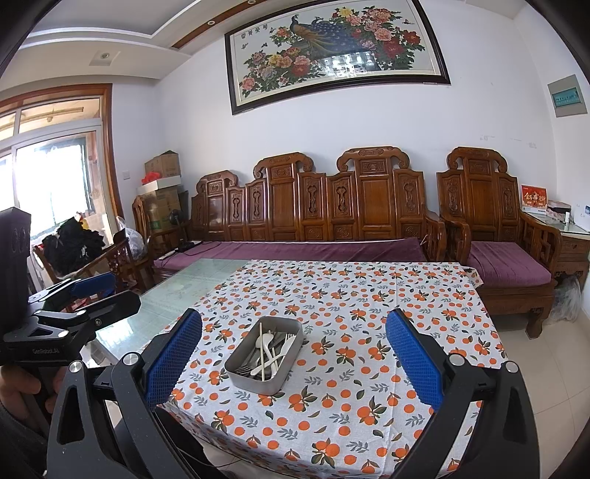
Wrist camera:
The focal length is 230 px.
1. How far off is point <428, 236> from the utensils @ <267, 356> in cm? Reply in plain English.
113.8 centimeters or so.
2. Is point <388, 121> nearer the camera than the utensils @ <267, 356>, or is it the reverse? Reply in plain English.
The utensils @ <267, 356>.
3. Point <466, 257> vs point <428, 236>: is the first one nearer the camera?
Yes
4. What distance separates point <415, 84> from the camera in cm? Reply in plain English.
It's 114.0 centimeters away.
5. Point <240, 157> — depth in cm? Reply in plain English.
That's 188.3 centimeters.
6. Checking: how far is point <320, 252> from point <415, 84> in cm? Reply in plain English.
Roughly 142.4 centimeters.
